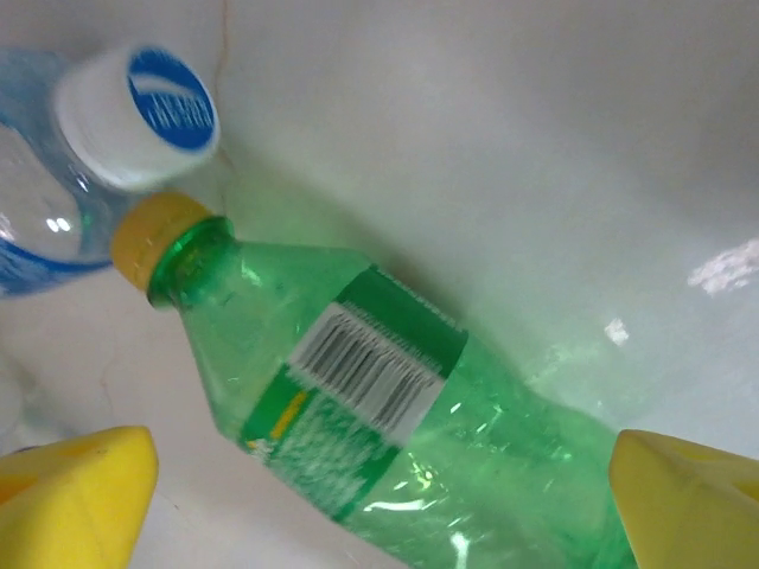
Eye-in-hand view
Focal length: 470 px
[request] Is the separation between the yellow cap located at 159,237 and the tool tip below 2 inches? (yes/no)
[reply] no
[request] Would you say the blue-and-white cap located at 138,113 is less than 7 inches from the gripper's fingertips? (yes/no)
[reply] yes
